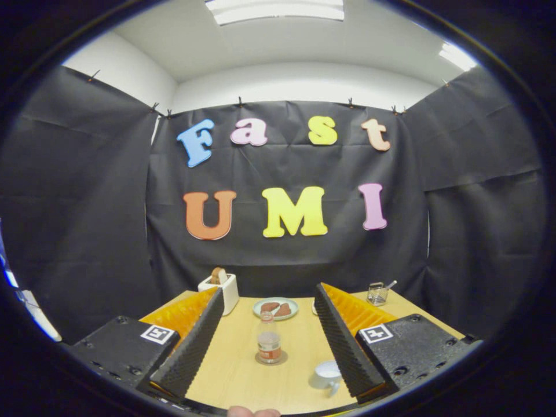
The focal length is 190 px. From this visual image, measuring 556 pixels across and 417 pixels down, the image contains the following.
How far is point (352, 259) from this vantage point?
95.0 cm

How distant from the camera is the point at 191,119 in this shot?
1108 millimetres

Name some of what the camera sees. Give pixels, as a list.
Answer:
- white cup (327, 374)
- wooden table (241, 370)

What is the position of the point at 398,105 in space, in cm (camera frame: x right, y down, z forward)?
(111.3, -106.8, 114.9)

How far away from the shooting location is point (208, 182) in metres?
1.03

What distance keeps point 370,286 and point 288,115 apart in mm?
1275

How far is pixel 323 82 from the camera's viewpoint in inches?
48.04

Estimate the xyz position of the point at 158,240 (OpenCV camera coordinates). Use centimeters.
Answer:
(-70.9, 21.8, 92.9)

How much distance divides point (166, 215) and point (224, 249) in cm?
42.1

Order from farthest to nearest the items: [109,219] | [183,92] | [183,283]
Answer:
[183,92]
[183,283]
[109,219]

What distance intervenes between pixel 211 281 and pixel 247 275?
25.6 centimetres

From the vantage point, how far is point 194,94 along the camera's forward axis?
1.29m

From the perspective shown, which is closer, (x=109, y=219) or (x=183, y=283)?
(x=109, y=219)

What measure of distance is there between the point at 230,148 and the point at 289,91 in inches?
31.41

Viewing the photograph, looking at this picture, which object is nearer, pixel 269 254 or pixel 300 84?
pixel 269 254

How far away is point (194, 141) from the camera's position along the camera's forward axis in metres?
1.08

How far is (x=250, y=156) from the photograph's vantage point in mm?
1064

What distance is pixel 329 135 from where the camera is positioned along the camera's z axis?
3.502 ft
